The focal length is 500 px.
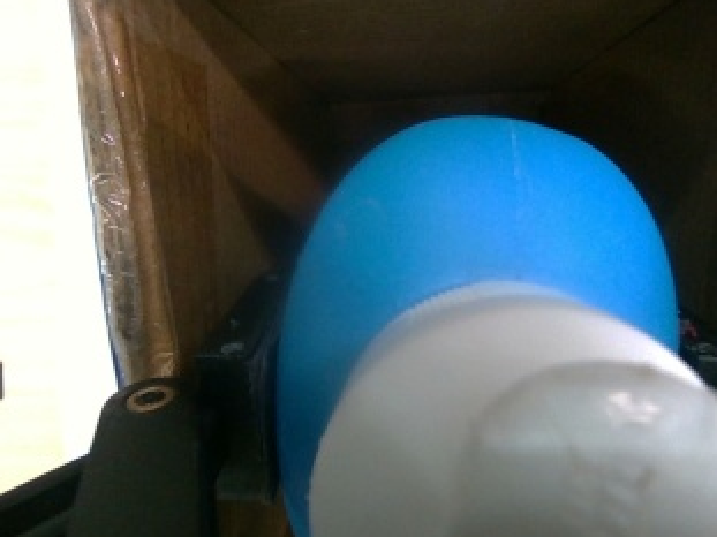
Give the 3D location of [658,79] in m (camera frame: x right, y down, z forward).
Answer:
(0.062, -0.039, 0.099)

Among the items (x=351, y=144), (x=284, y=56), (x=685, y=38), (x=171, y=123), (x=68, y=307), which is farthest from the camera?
(x=68, y=307)

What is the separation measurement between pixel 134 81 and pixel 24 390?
0.26 metres

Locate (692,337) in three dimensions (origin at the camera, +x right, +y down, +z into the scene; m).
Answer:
(0.054, 0.011, 0.076)

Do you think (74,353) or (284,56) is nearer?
(284,56)

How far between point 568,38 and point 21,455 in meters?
0.31

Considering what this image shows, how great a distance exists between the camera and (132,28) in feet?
0.21

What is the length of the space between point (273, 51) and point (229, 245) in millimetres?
51

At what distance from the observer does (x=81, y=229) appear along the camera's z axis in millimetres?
248

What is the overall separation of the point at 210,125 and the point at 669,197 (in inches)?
3.42

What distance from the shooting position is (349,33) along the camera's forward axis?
10.5cm

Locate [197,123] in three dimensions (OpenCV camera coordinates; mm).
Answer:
(-24, -22, 77)

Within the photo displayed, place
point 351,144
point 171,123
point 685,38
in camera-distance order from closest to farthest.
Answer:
point 171,123 → point 685,38 → point 351,144

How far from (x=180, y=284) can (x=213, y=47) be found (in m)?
0.04

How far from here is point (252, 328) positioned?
0.08 metres

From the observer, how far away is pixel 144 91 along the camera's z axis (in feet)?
0.22

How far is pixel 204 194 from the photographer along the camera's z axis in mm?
79

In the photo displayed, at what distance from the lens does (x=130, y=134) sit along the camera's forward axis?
0.212ft

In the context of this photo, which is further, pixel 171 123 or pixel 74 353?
pixel 74 353

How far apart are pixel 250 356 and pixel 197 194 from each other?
0.03m

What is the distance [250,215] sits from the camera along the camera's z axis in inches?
3.95

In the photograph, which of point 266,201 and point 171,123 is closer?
point 171,123

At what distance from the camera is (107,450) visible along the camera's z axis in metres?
0.07
